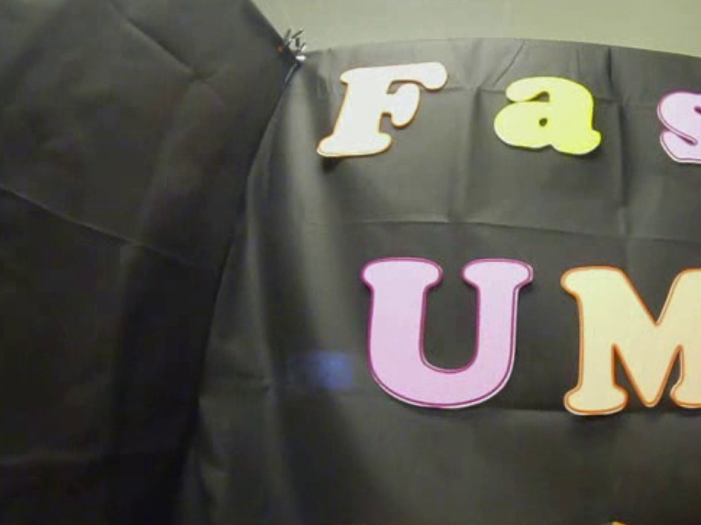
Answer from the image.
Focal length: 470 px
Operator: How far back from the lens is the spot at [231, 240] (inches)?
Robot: 39.3 in
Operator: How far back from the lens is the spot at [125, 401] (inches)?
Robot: 26.5 in
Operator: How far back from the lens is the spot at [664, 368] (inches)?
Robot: 23.9 in
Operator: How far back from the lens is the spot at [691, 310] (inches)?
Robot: 24.7 in
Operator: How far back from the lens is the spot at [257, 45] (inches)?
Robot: 42.4 in
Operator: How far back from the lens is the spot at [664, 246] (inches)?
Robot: 27.3 in
